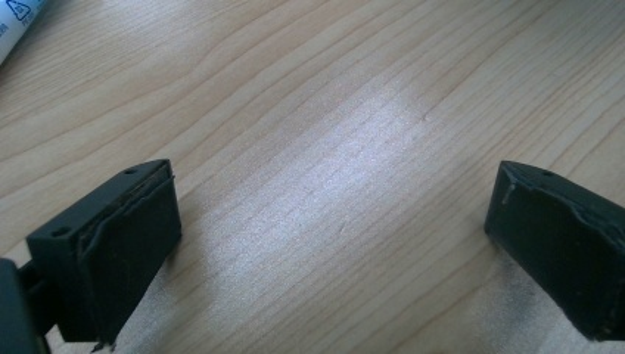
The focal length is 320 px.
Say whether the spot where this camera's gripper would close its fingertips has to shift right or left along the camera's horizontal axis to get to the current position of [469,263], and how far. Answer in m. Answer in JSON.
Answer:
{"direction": "right", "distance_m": 0.036}

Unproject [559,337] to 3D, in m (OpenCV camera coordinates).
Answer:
(0.068, 0.044, 0.086)

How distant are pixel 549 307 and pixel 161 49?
0.510 feet

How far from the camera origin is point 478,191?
0.336ft

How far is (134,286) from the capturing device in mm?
67

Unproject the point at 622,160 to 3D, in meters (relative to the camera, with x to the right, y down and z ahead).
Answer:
(0.106, -0.006, 0.108)

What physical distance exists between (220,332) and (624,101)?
160 millimetres

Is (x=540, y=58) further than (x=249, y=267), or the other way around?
(x=540, y=58)

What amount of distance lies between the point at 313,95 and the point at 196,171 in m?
0.049

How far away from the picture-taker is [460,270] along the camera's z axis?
0.092 meters

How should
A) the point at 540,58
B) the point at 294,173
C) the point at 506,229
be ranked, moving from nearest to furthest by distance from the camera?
the point at 506,229, the point at 294,173, the point at 540,58

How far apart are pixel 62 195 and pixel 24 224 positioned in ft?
0.041

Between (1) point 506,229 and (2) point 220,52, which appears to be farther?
(2) point 220,52

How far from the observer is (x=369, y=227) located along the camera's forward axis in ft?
0.318

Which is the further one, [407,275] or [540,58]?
[540,58]

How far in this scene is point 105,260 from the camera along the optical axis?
59mm

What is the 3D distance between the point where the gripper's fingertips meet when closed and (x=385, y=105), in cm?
3.6

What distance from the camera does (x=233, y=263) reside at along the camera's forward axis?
9.2cm

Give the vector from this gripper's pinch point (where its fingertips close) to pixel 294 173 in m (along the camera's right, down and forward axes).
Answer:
(-0.016, -0.008, -0.009)

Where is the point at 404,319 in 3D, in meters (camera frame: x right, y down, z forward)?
(0.026, 0.039, 0.087)

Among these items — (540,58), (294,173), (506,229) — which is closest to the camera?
(506,229)

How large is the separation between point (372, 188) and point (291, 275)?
0.037m

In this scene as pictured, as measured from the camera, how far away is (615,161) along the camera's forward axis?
10.8cm

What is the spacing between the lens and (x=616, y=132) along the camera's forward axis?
112 millimetres

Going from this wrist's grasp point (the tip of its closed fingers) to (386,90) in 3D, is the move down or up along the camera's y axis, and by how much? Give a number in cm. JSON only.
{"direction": "up", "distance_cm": 3.8}

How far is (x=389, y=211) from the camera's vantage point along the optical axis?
9.9 centimetres

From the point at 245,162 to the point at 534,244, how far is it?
8.2 centimetres
